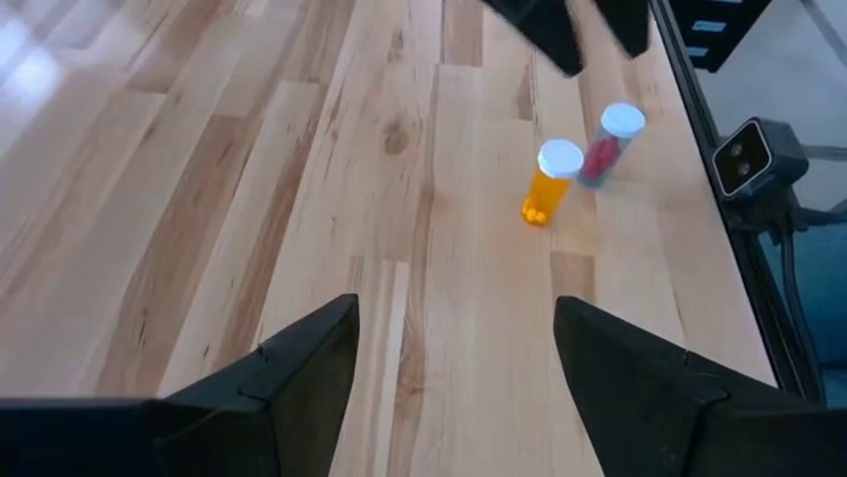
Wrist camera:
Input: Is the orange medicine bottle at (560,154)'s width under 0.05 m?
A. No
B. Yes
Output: B
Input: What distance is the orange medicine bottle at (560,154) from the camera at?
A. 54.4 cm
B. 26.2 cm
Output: B
